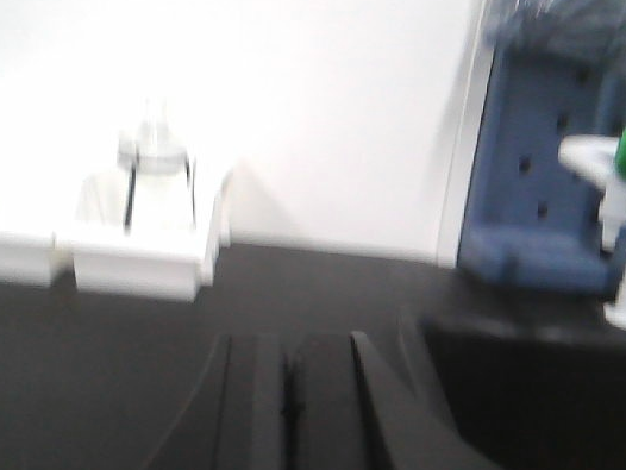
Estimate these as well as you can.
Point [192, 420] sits 8.8 cm from the camera.
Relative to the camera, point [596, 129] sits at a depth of 77.4 cm.
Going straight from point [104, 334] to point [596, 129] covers 64.6 cm.
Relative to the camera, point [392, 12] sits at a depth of 75.9 cm.
